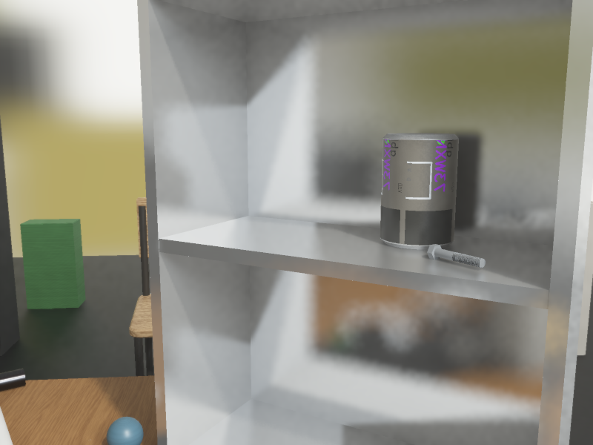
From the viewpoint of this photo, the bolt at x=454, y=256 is 50.0 centimetres away.
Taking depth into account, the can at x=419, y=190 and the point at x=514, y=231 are 12.5 centimetres apart.
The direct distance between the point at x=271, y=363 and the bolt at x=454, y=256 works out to 36.1 centimetres.
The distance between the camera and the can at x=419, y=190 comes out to 54.6 centimetres.
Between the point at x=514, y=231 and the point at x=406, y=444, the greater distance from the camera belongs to the point at x=406, y=444.
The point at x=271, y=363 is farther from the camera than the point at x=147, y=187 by 16.7 centimetres.
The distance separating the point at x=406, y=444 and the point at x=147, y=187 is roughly 42.5 centimetres.
